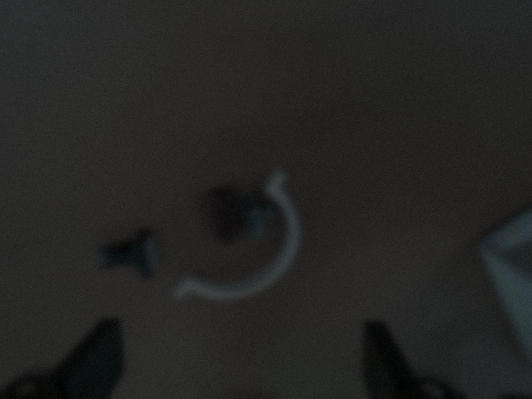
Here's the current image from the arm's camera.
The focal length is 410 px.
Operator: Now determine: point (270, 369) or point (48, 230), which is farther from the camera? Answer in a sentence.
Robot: Point (270, 369) is deeper.
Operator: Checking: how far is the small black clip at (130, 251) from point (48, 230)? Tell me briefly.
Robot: About 93mm, straight-line.
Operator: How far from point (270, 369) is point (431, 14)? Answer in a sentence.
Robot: I'd say 515mm.
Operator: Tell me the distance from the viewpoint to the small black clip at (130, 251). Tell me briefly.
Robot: Roughly 468mm from the viewpoint.
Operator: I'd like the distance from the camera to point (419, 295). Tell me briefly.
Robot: Estimated at 611mm.
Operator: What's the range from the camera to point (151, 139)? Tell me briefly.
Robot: Depth: 439mm.
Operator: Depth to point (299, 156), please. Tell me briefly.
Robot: Looks like 483mm.
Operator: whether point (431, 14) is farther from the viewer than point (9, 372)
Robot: no
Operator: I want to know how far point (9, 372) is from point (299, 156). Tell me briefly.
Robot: Around 452mm, point to point.
